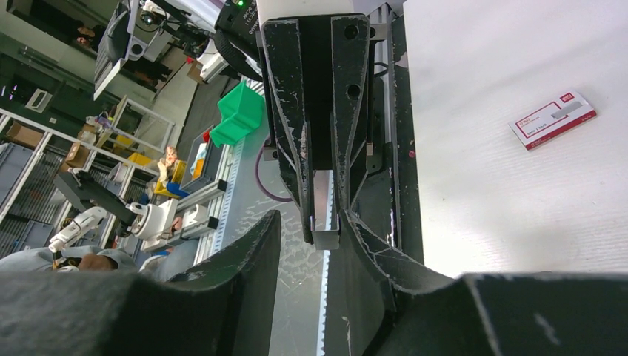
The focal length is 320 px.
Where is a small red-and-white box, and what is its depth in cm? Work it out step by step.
Location: (552, 119)
Opposite edges: (545, 104), (560, 133)
Size in pixels = sqrt((560 - 545)**2 + (133 - 104)**2) = 33 px
Actual size ~ 3.6 cm
Distance from the camera = focal length * actual size / size in pixels = 320 * 3.6 / 33 = 34.9 cm
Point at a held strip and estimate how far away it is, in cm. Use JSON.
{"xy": [326, 240], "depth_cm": 15.9}
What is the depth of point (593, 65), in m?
0.346
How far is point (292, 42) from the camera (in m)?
0.176
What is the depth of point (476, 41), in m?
0.472
